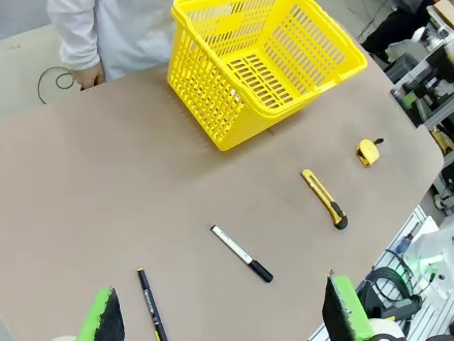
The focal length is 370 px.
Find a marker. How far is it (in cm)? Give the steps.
Position in the image: (252, 264)
Edge pixels: (212, 226), (271, 280)
Apparent size = sqrt((271 - 212)^2 + (280 - 226)^2) = 80 px
Physical size: about 13.8 cm
Distance from the camera = focal length * physical size / apparent size = 370 * 13.8 / 80 = 63.8 cm
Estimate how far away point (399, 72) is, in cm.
223.4
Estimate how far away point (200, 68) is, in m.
0.60
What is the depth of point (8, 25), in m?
1.74
